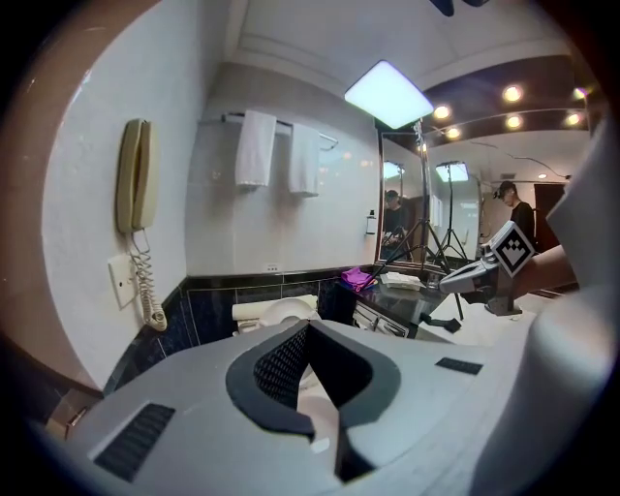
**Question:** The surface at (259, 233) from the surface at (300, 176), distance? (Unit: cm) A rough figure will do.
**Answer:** 33 cm.

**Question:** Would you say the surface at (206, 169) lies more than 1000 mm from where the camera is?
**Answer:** No.

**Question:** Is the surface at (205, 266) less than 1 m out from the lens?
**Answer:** Yes.

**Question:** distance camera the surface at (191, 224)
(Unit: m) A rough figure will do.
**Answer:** 0.53 m.

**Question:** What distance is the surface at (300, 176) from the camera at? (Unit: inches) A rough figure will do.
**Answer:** 25 in.

